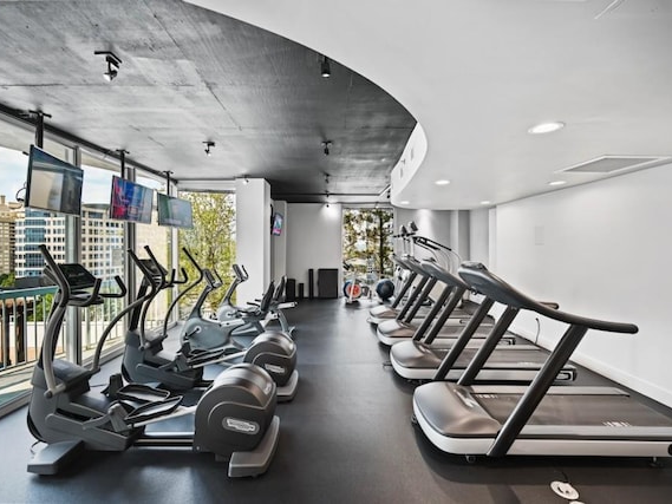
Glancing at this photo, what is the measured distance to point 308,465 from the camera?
2.55 metres

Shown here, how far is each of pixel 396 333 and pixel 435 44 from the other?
14.9ft

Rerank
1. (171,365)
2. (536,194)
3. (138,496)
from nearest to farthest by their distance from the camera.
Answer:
(138,496), (171,365), (536,194)

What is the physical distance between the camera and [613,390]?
351 cm

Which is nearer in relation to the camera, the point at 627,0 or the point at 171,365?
the point at 627,0

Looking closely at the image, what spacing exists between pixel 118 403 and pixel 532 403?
117 inches

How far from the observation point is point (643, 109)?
2225 millimetres

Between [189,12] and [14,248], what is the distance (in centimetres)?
327

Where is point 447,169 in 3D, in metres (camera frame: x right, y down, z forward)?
(1.25, -0.93, 4.11)

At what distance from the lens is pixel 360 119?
4114mm

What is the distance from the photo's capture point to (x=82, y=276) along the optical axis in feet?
9.03

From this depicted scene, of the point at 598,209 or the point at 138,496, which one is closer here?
the point at 138,496

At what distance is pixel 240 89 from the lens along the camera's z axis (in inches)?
129

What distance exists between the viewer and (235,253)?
7.57m

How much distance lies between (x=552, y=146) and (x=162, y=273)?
12.6 ft

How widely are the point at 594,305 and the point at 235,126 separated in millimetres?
4958

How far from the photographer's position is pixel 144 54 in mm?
2641

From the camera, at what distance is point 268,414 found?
2586 millimetres

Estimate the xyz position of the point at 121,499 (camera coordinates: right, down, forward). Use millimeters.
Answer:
(-1318, 1519, 2184)

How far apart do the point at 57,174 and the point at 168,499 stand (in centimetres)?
311

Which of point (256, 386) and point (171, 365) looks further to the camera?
point (171, 365)

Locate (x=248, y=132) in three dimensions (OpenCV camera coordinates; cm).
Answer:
(-111, -151, 457)

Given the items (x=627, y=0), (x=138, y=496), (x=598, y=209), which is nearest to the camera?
(x=627, y=0)
